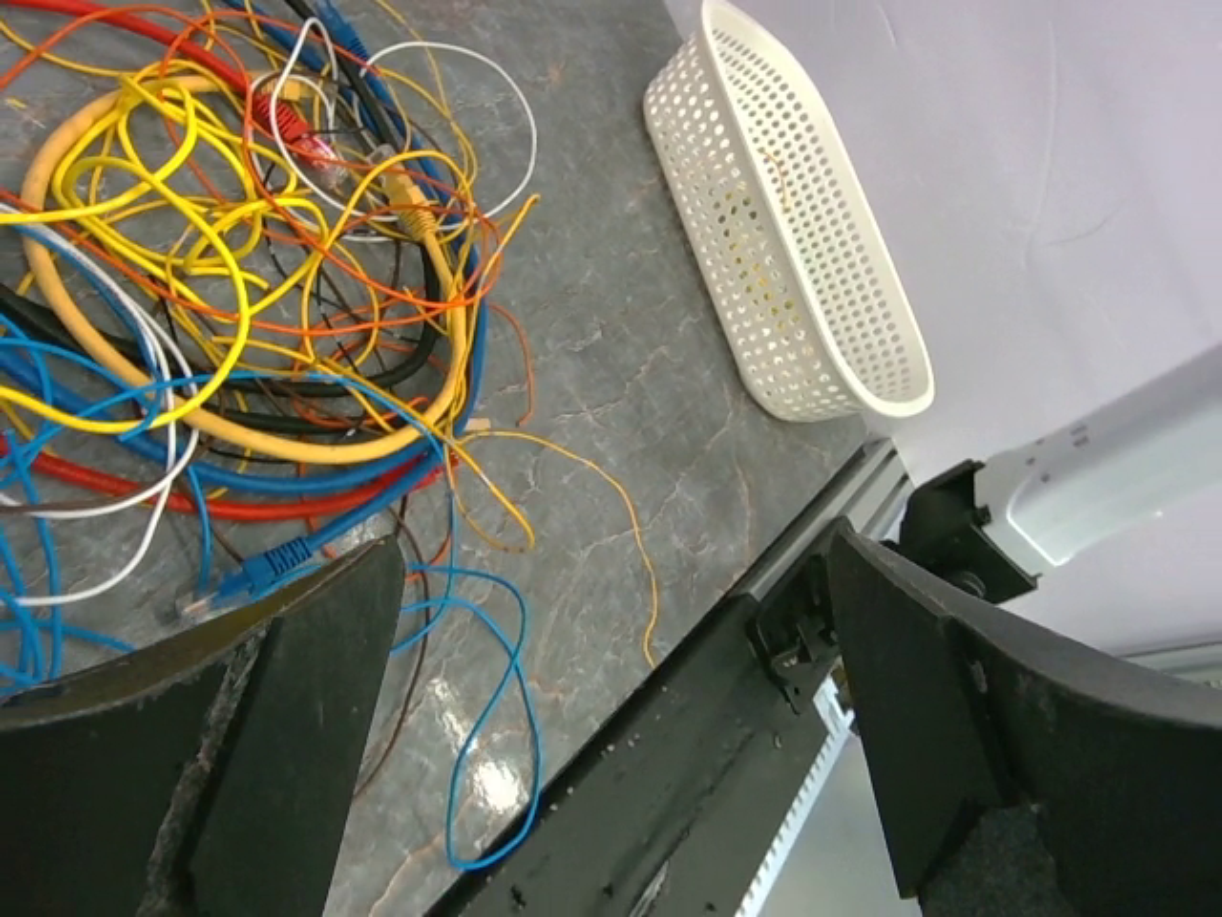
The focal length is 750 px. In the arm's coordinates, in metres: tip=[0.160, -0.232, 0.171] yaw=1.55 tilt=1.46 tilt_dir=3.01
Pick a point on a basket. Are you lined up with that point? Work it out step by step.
Basket: pixel (821, 329)
Going straight down, the gripper lands at: (260, 690)
Offset right in the image ≈ 0.276 m
Offset up in the image ≈ 0.274 m
Image right, in the arm's axes = (cos(yaw), sin(yaw)) = (cos(1.55), sin(1.55)) = (0.021, 1.000)
Image up, in the arm's axes = (-sin(yaw), cos(yaw)) = (-1.000, 0.021)
Move = offset right * image right + offset up * image up = 0.276 * (0.021, 1.000) + 0.274 * (-1.000, 0.021) = (-0.268, 0.282) m
New position = tip + move = (0.160, -0.232) + (-0.268, 0.282) = (-0.108, 0.050) m
Length of the move = sqrt((-0.268)^2 + 0.282^2) = 0.389 m
Lined up (within 0.02 m)? 0.389 >= 0.02, so no
